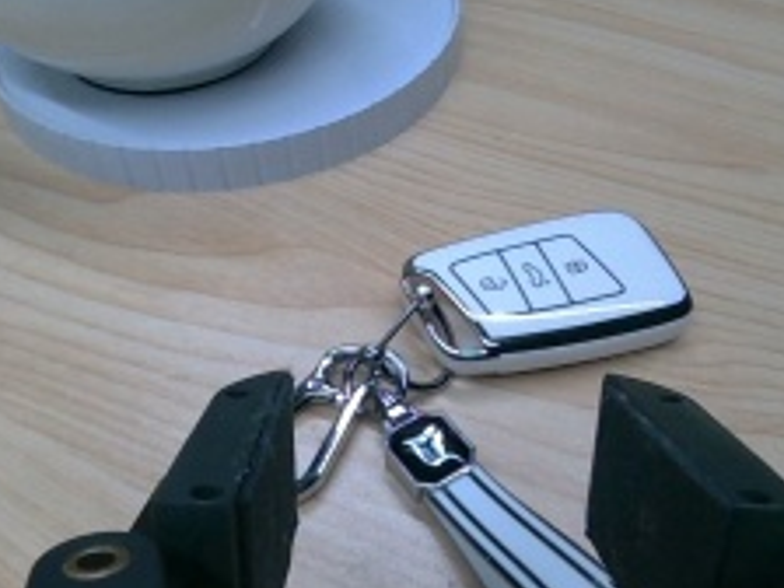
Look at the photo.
wondering how long the white car key fob seen at (558, 292) is
0.064 metres
